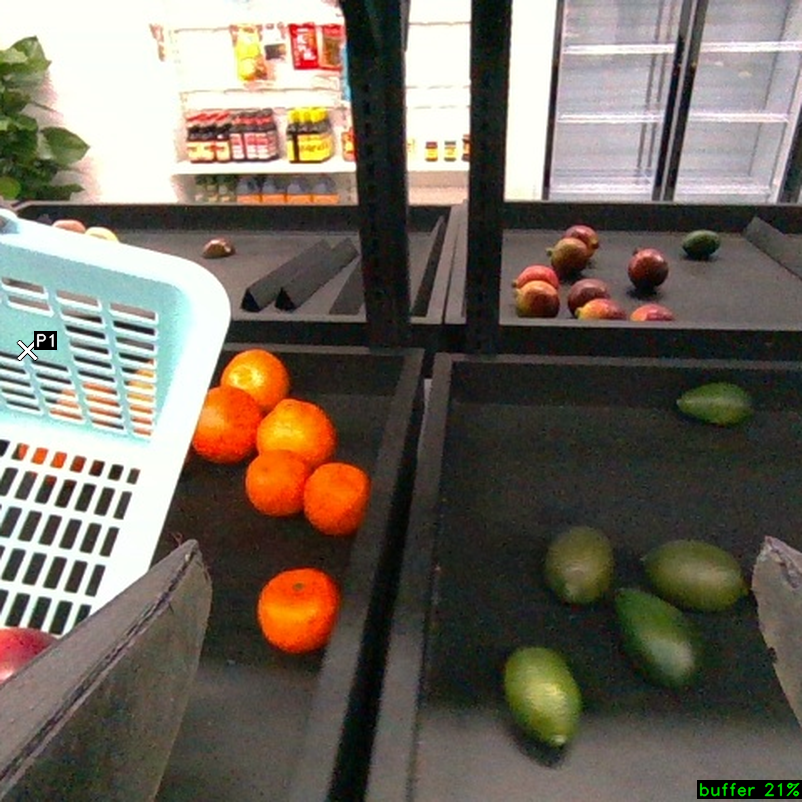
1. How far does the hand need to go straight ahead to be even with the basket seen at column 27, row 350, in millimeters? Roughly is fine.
309 millimetres.
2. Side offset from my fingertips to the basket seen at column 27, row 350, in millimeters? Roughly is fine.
Left: 255 millimetres.
